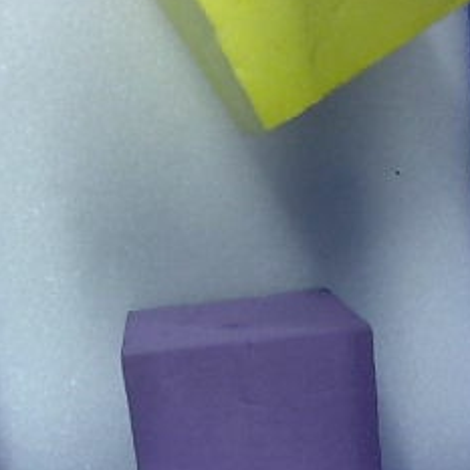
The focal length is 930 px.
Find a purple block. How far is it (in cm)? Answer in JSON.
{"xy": [251, 392], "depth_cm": 21.4}
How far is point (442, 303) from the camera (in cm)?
27.8
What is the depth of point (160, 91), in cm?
26.2
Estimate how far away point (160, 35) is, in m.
0.259
